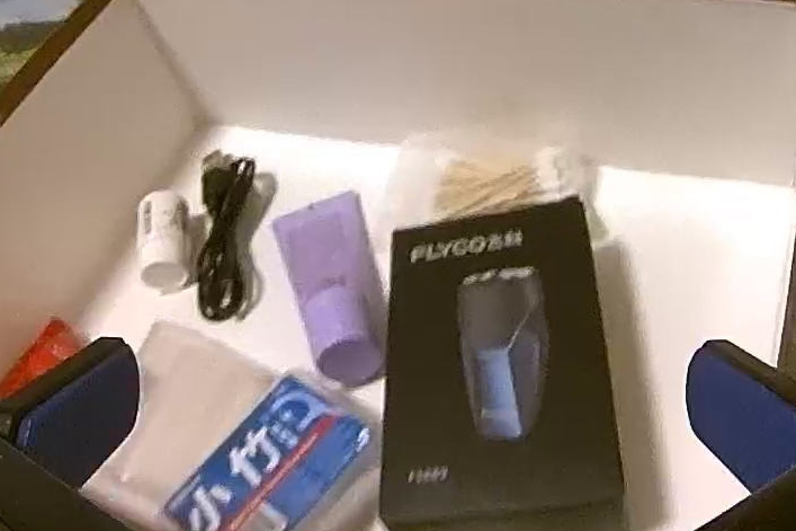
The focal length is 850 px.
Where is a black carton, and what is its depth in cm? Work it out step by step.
Location: (500, 405)
Edges: (387, 396), (608, 367)
Span in pixels = √((608 - 387)² + (396 - 367)²) = 223 px
True span ≈ 7.7 cm
Distance = focal length × true span / span in pixels = 850 × 7.7 / 223 = 29.3 cm
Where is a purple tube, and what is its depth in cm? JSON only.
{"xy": [324, 247], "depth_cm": 38.3}
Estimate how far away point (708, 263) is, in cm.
33.9
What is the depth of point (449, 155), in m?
0.42
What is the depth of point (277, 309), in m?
0.38
